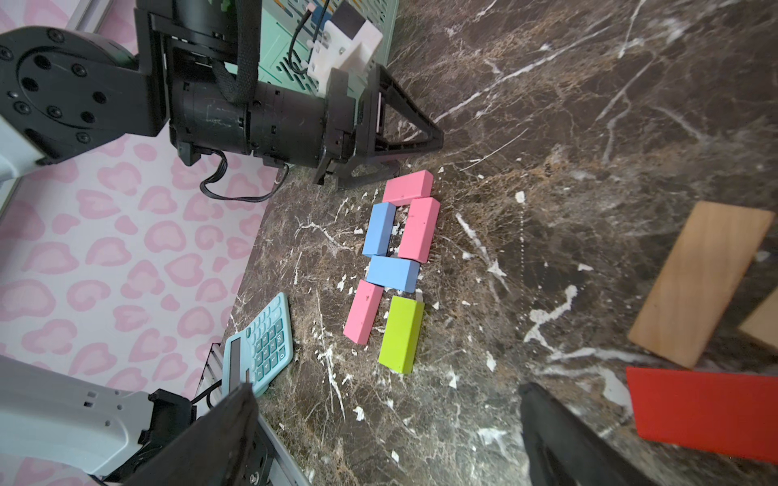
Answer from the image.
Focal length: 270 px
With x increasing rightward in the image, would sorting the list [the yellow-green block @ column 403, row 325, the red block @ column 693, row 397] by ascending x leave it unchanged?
yes
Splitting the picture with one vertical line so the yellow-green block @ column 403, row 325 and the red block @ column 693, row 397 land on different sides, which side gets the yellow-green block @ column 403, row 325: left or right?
left
